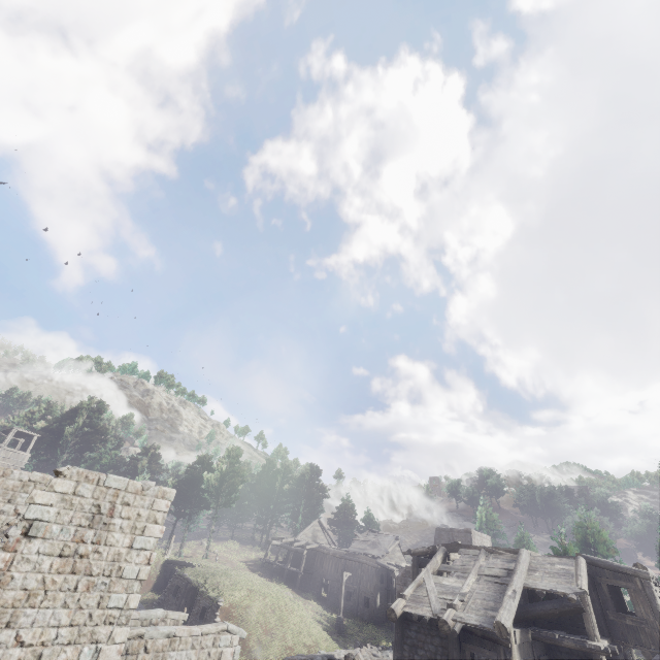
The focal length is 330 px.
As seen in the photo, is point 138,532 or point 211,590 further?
point 211,590

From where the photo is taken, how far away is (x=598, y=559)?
1571cm

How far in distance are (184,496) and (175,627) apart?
118 feet

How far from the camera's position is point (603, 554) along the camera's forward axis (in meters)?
30.8

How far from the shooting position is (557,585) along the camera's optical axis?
14.6 metres

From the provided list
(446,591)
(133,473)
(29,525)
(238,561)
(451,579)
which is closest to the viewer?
(29,525)

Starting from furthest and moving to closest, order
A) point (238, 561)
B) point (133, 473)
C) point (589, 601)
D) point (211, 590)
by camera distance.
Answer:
point (133, 473)
point (238, 561)
point (211, 590)
point (589, 601)

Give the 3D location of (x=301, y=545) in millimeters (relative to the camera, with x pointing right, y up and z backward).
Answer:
(-3899, -29565, -45375)

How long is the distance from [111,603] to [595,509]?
330 ft

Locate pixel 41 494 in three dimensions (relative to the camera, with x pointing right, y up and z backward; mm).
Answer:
(-9076, -5179, -10391)

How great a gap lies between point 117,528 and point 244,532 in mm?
76026

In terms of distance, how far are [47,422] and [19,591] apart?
53272mm

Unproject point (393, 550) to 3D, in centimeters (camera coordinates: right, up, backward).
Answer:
(812, -2819, -4225)

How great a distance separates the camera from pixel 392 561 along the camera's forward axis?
41.8m

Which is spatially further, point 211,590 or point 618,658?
point 211,590

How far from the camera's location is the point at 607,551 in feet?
99.8

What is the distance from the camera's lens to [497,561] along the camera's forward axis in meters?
17.4

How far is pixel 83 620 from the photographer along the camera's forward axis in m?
10.3

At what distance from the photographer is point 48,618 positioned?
32.1ft

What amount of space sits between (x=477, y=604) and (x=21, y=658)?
16.3 m

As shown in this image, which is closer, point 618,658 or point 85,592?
point 85,592

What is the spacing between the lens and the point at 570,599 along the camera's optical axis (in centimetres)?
1378

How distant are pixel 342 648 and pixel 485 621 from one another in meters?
22.4
